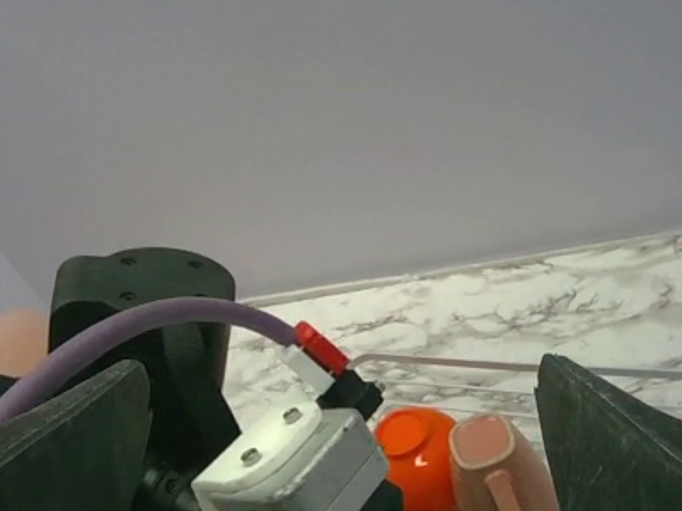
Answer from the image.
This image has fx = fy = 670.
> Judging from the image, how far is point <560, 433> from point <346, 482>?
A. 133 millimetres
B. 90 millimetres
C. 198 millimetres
B.
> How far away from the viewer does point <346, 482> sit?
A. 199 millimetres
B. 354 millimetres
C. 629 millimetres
A.
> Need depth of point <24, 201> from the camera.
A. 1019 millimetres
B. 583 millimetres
A.
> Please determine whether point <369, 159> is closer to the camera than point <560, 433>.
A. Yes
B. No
B.
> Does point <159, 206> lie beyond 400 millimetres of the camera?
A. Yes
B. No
A.
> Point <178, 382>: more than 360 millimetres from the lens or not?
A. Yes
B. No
B.
